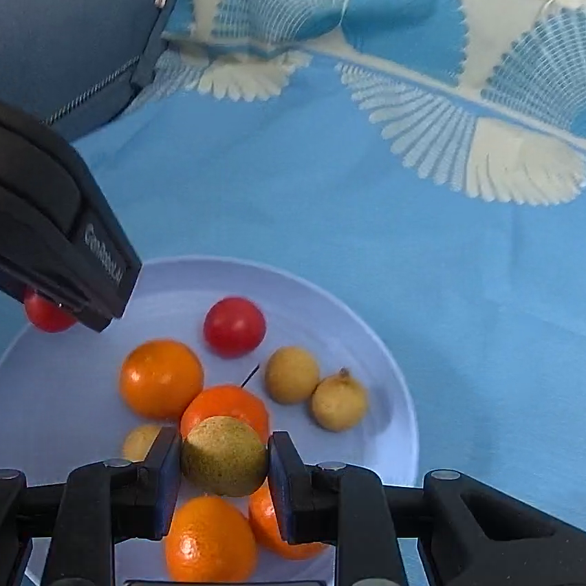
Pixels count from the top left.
**Question:** To slide the plate at (x=53, y=411) toward the centre of the photo, which side of it should you push on, right or left?
**Answer:** left

**Question:** Is the plate at (x=53, y=411) neither right of the centre nor in the exact middle of the photo?
**Answer:** yes

